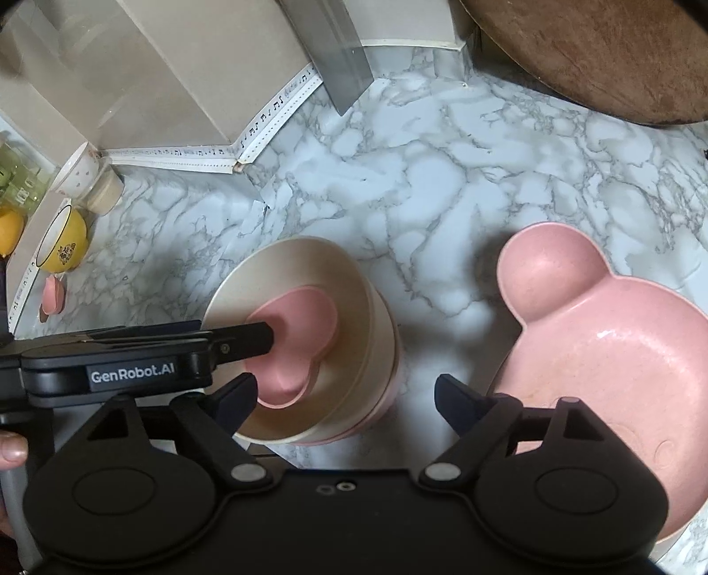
What's the distance to the surface at (x=151, y=64) from the camera position?

188 millimetres

What's the distance from my viewpoint to the yellow bowl located at (x=67, y=243)?

406 millimetres

For this photo, is the spotted cup located at (x=80, y=173) or the knife blade located at (x=341, y=58) closer to the camera?

the knife blade

Who is nearer to the camera, the surface at (x=115, y=212) or the pink bear-shaped plate located at (x=620, y=354)?

the pink bear-shaped plate located at (x=620, y=354)

I need to know if the heart dish located at (x=301, y=341) is closer than 100 millimetres to the camera.

nope

What's nearer the camera in this picture, the surface at (x=421, y=22) or the surface at (x=86, y=174)?

the surface at (x=421, y=22)

How far from the camera would you say the surface at (x=287, y=87) is?

305 millimetres

